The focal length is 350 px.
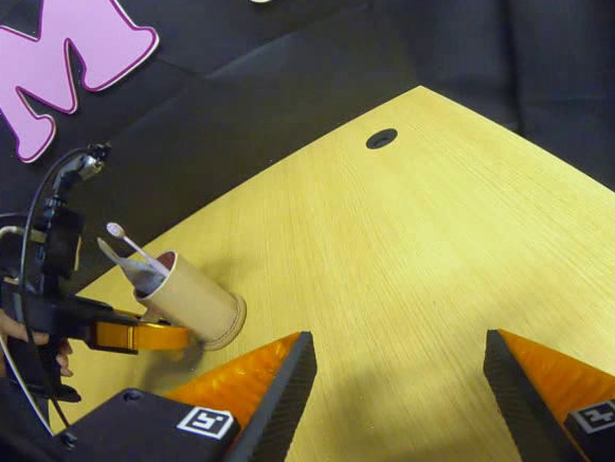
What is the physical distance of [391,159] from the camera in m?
0.45

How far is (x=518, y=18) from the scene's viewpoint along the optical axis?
36.6 centimetres

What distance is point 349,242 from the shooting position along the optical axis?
0.38m

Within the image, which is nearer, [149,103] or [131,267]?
[131,267]

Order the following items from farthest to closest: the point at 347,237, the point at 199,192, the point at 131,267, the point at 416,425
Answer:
the point at 199,192 → the point at 347,237 → the point at 131,267 → the point at 416,425

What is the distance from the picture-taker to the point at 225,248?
0.51m

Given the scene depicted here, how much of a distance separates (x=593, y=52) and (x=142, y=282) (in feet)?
2.31

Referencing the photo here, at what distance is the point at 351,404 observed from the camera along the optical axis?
23.8 centimetres

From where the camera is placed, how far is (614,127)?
0.37m

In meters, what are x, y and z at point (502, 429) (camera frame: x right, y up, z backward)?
(0.113, -0.155, -0.161)

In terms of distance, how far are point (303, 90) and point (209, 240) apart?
0.33 m

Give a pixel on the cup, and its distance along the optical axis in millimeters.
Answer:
(200,299), 352 millimeters

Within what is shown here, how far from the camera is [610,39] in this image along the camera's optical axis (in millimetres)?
269

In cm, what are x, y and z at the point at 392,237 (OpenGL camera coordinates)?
(8.7, -0.9, -34.4)

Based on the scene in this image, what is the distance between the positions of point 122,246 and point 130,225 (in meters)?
0.08

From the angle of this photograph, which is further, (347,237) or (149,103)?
(149,103)

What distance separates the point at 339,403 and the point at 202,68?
21.16 inches

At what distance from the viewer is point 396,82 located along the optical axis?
557 mm
